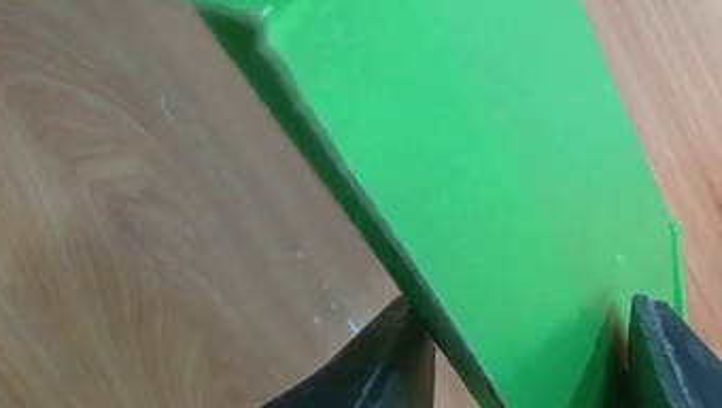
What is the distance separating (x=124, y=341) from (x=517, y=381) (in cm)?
12.7

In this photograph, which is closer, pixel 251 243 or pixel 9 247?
pixel 9 247

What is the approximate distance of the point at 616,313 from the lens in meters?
0.149

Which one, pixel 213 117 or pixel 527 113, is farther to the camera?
pixel 213 117

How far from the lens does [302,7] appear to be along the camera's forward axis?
0.086 meters

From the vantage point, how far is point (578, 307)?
5.37 inches

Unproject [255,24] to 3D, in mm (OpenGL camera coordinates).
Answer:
(-9, 16, -83)

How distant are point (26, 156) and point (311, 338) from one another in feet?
0.275

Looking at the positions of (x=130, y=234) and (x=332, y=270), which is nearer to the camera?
(x=130, y=234)

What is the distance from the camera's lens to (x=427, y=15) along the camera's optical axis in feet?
0.357

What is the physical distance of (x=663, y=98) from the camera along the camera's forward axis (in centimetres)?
41.5

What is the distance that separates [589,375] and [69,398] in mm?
121

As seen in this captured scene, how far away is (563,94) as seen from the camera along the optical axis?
0.477 ft

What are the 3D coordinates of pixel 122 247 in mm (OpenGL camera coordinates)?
(-54, -10, -225)

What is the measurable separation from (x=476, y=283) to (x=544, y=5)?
5.7cm

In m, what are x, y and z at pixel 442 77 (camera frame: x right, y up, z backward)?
(0.010, 0.015, -0.110)

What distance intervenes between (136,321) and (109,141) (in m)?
0.043

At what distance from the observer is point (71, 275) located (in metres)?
0.215

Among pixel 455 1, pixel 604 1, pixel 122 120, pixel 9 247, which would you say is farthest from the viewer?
pixel 604 1

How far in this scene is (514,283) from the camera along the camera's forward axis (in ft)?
0.389

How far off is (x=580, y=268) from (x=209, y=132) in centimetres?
13.5

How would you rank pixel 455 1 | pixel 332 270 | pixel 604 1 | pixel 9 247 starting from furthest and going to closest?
pixel 604 1, pixel 332 270, pixel 9 247, pixel 455 1

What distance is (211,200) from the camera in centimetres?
24.3
